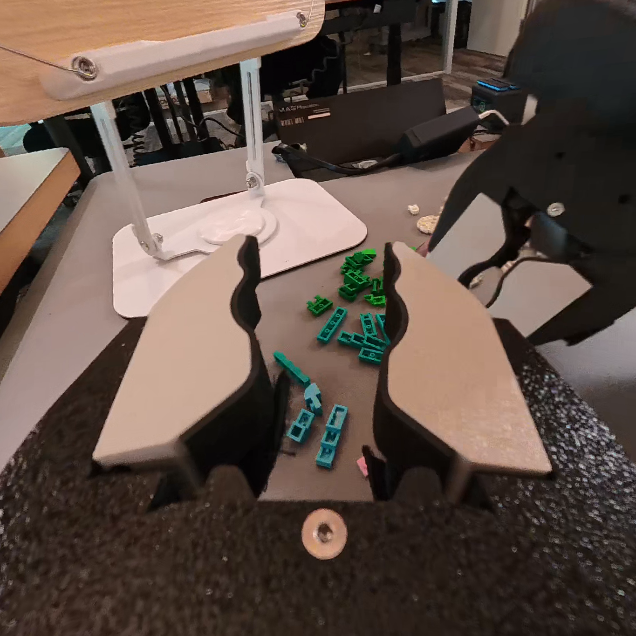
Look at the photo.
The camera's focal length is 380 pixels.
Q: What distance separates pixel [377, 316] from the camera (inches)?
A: 10.1 in
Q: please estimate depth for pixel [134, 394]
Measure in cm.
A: 7.5 cm
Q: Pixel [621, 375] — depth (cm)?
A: 21.6 cm
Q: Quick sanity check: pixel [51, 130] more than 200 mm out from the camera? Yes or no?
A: yes
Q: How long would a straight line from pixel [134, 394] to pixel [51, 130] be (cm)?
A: 58.0 cm
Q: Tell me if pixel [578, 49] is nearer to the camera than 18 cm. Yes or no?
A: yes
